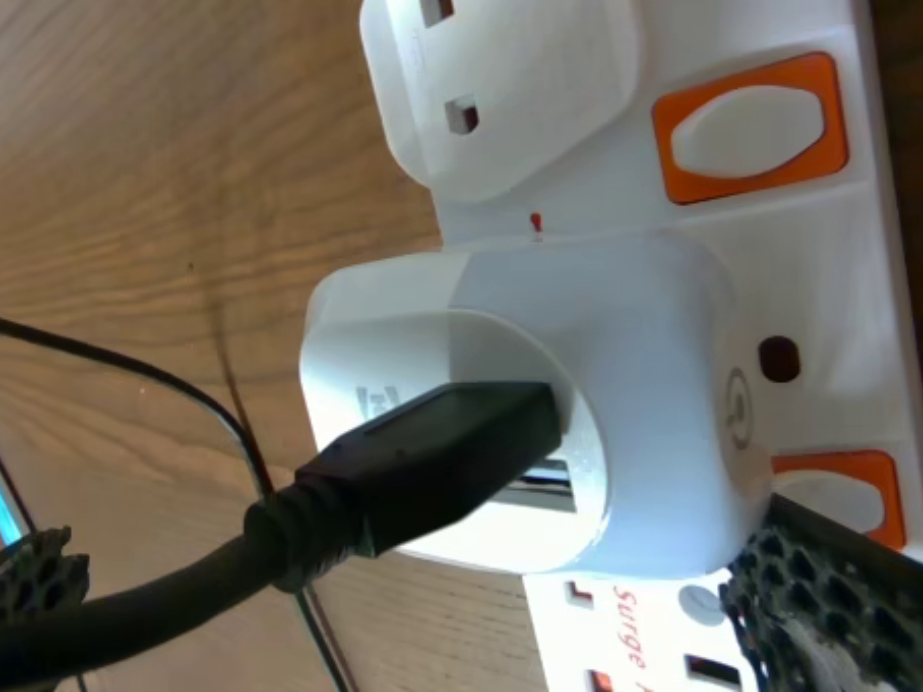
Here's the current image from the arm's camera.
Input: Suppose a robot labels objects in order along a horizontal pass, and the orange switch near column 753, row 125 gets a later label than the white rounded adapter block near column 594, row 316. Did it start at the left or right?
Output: Left.
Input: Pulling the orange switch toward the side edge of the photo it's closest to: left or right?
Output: Right.
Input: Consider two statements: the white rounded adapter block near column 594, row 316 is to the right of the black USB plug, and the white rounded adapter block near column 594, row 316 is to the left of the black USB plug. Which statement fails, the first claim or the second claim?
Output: The second claim.
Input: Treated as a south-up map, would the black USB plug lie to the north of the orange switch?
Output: Yes.
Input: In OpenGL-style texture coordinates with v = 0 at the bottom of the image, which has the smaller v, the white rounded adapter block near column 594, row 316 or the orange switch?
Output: The white rounded adapter block.
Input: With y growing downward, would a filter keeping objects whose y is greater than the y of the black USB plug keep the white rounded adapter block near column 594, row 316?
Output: No.
